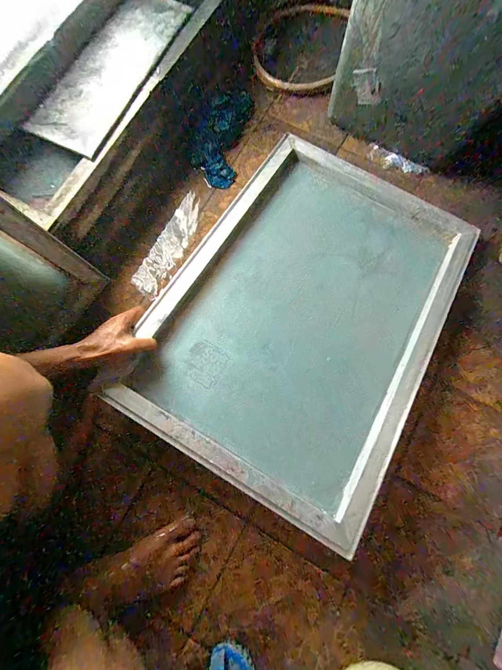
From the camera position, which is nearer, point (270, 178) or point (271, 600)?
point (271, 600)

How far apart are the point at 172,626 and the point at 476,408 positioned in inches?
25.98

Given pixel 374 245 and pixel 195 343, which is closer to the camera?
pixel 195 343

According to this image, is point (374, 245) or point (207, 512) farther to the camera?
point (374, 245)

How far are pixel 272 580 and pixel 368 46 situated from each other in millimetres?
959

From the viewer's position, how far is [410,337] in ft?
1.752

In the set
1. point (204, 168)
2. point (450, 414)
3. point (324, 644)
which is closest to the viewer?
point (324, 644)

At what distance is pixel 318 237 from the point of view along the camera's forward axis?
598 mm

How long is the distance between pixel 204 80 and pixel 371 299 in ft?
1.578

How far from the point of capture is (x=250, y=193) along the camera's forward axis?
593mm

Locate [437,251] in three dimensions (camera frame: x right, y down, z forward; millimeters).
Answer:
(391, -175, 595)

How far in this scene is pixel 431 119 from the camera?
1.915 ft

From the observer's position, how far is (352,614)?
1.540 ft

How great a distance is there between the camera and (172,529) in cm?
48.8

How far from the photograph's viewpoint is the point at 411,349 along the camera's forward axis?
52.2cm

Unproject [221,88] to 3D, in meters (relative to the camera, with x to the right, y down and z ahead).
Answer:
(-0.054, -0.450, 0.519)

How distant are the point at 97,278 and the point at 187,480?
0.415 meters

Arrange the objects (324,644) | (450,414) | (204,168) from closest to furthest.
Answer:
(324,644) → (450,414) → (204,168)

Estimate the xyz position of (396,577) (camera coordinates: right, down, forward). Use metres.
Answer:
(0.246, 0.411, 0.481)

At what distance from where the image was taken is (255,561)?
493 millimetres

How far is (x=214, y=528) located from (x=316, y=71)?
44.06 inches

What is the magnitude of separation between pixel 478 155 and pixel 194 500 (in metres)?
0.907

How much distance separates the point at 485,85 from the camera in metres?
0.521
